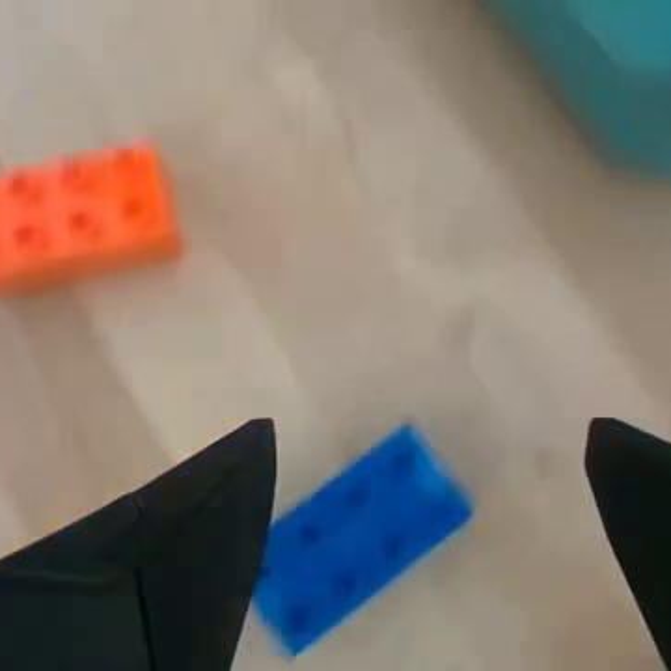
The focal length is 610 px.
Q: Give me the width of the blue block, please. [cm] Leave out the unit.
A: 3.2
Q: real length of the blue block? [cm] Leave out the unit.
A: 6.2
